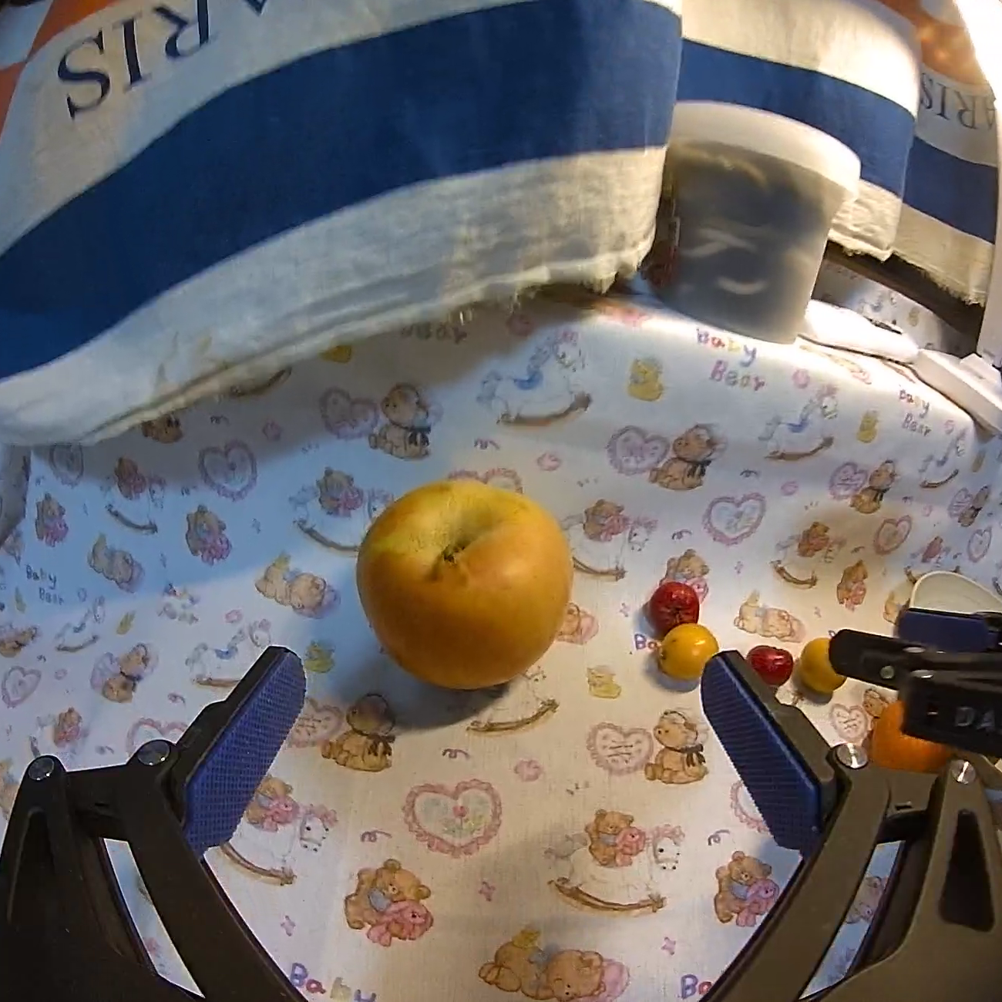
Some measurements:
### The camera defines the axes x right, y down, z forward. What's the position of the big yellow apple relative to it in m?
(-0.011, 0.022, 0.152)

